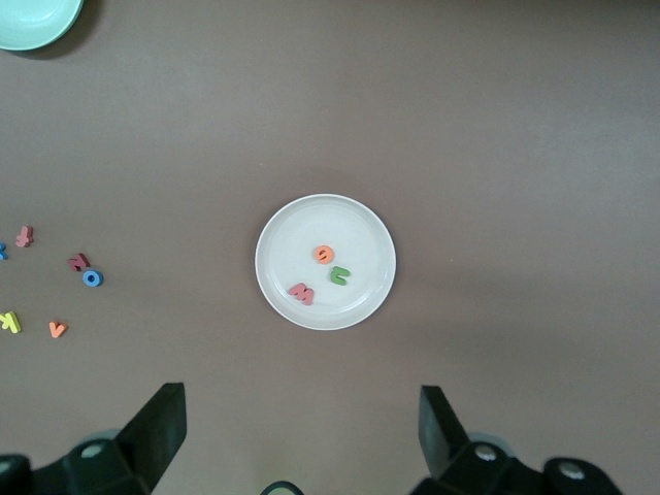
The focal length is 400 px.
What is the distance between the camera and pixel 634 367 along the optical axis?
606mm

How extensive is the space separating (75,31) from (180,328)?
441 mm

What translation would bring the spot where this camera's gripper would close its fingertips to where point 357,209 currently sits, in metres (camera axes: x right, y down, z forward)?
(0.045, -0.114, 0.392)

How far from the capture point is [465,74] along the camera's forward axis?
53.2 centimetres

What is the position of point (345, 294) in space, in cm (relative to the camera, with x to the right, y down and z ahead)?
(2.0, 6.7, 59.3)

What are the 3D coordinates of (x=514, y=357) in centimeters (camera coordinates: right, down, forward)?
(27.8, 16.6, 60.9)

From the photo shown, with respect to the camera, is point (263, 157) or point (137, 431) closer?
point (137, 431)

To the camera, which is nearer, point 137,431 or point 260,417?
point 137,431

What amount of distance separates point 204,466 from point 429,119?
658mm

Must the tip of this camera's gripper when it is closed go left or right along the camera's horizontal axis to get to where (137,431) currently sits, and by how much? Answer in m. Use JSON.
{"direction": "left", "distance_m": 0.046}

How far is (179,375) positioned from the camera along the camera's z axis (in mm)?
634

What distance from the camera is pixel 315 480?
664 millimetres

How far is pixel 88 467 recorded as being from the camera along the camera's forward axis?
0.099 m

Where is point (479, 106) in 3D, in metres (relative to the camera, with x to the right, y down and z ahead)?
(0.199, -0.194, 0.540)

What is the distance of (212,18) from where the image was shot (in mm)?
527

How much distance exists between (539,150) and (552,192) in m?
0.062

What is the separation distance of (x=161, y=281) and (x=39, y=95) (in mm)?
308

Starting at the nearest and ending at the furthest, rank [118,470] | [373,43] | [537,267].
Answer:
[118,470] → [373,43] → [537,267]

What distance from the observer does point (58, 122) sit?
22.03 inches

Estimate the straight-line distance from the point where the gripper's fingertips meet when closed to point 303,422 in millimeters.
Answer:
529

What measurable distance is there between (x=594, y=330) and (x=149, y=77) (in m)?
0.742

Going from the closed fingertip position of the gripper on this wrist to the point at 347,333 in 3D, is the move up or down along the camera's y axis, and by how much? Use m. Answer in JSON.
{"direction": "down", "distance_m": 0.069}

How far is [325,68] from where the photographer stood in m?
0.535

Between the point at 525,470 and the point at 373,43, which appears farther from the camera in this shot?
the point at 373,43

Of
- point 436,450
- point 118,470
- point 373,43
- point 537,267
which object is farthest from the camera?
point 537,267

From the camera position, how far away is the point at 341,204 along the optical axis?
557mm

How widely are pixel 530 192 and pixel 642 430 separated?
1.401 feet
